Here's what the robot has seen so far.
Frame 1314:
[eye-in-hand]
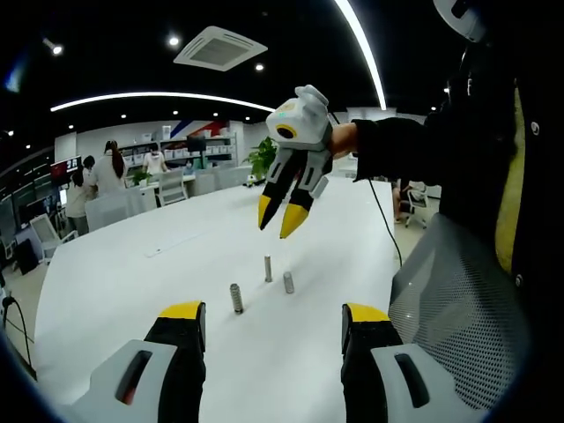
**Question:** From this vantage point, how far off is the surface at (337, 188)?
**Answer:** About 1.28 metres.

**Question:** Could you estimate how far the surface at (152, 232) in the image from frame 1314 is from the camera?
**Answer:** About 0.61 metres.

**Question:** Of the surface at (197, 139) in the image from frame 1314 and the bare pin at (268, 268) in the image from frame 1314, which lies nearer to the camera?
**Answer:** The bare pin at (268, 268) in the image from frame 1314.

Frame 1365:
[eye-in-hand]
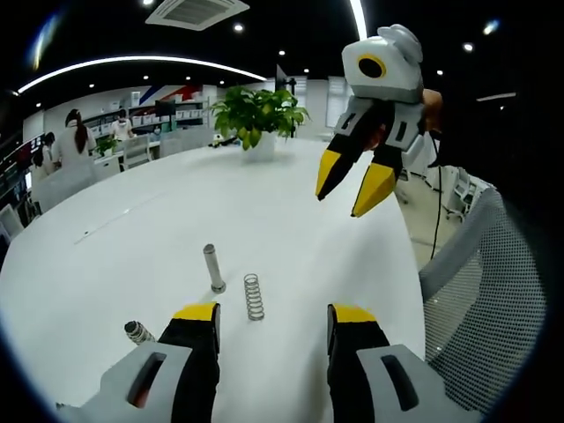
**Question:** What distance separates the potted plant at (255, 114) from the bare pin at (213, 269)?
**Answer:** About 0.61 metres.

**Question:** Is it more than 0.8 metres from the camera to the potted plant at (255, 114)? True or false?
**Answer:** False.

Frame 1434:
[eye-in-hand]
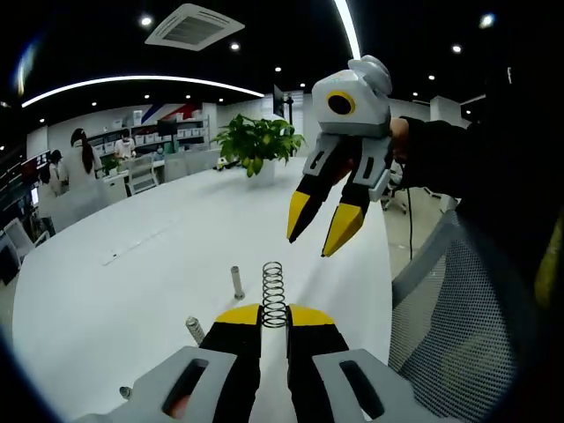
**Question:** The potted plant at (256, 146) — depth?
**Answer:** About 0.72 metres.

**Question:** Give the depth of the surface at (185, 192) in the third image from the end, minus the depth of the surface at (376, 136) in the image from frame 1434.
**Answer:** 2.79 metres.

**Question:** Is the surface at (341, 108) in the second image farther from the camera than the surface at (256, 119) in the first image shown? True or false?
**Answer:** False.

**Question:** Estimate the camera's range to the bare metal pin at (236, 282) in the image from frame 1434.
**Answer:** About 0.25 metres.

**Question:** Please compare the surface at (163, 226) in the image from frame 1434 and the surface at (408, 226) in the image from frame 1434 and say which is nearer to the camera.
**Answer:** The surface at (163, 226) in the image from frame 1434.

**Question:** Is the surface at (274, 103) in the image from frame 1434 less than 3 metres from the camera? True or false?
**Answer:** True.

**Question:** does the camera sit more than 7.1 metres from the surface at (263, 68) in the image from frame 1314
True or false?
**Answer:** False.

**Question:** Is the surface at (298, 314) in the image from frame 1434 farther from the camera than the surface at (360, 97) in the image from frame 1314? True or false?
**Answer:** False.

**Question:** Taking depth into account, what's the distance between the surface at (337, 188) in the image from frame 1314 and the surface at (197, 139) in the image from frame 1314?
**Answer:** About 3.88 metres.

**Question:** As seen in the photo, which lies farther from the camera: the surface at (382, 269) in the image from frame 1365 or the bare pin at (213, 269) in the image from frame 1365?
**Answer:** The surface at (382, 269) in the image from frame 1365.

